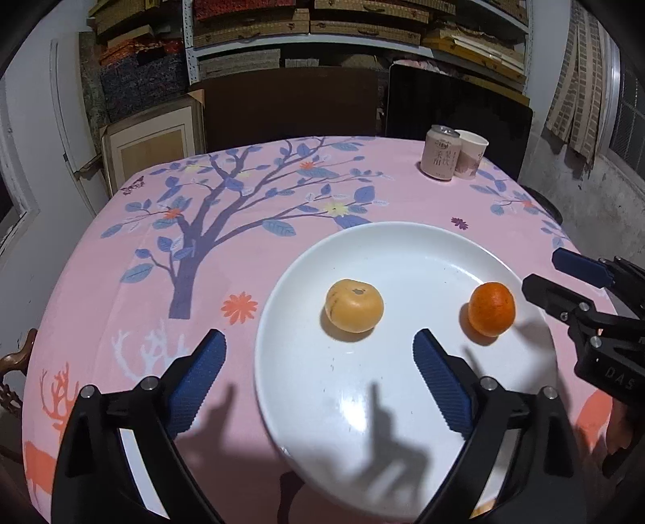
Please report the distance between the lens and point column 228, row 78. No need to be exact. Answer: 834 millimetres
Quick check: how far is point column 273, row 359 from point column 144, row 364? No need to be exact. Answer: 125 millimetres
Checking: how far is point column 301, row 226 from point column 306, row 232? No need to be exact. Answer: 13 millimetres
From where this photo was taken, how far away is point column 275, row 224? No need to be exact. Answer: 286 millimetres
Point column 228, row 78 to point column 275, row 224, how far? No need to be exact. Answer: 1033 millimetres
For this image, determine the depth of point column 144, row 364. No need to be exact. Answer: 163 millimetres
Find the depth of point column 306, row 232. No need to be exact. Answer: 277 millimetres
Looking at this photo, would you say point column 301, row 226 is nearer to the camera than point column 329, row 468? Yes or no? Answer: No
